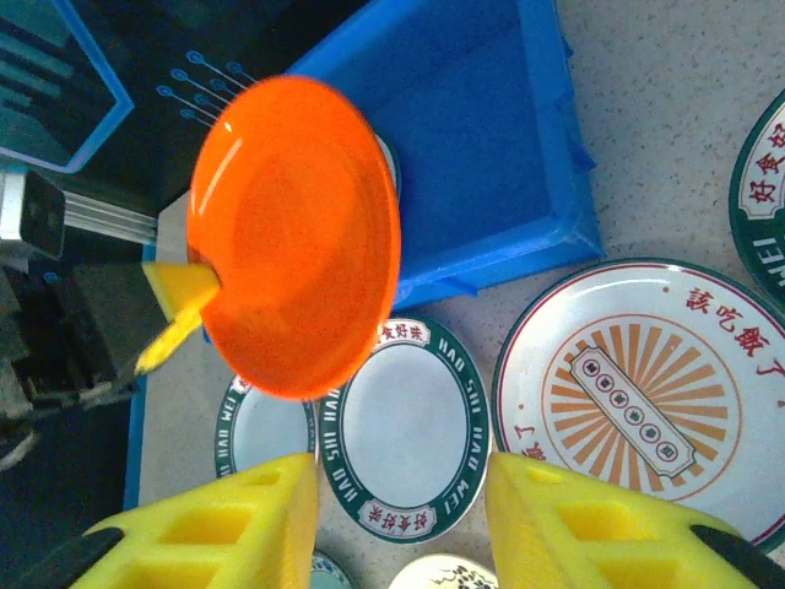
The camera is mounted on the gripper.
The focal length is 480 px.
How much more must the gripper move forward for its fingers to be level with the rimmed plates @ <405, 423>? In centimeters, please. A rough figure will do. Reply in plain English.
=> 25cm from the fingertips.
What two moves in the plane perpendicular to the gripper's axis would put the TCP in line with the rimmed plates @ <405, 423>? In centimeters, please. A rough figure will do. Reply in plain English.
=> You'd move 1cm right and 20cm down.
